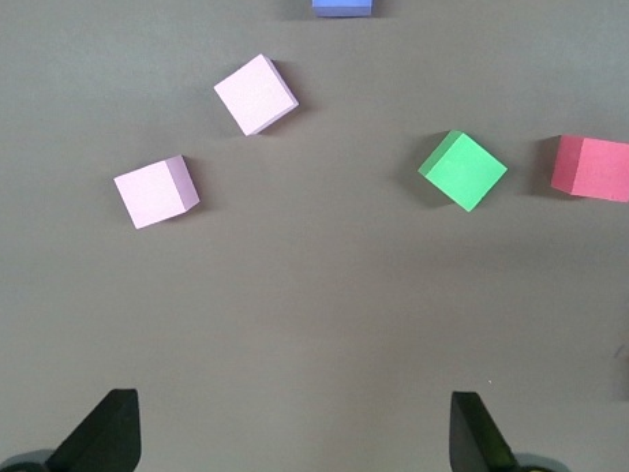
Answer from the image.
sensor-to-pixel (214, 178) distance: 626mm
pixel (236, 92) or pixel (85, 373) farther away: Pixel (85, 373)
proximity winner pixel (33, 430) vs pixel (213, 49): Pixel (213, 49)
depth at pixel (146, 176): 567mm
